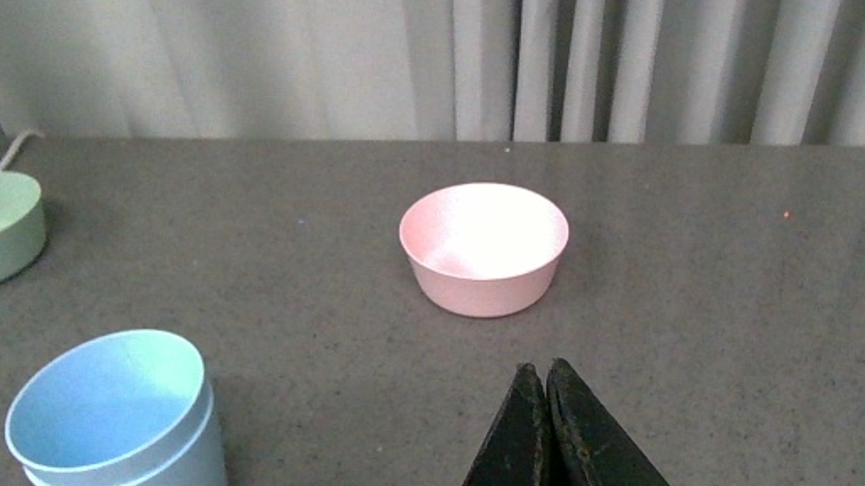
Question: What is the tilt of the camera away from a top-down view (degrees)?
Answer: about 56 degrees

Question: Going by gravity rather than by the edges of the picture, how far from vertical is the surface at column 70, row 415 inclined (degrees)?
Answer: about 15 degrees

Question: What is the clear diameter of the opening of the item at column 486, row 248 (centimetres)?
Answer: about 11 cm

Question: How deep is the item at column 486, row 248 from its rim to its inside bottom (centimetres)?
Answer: about 4 cm

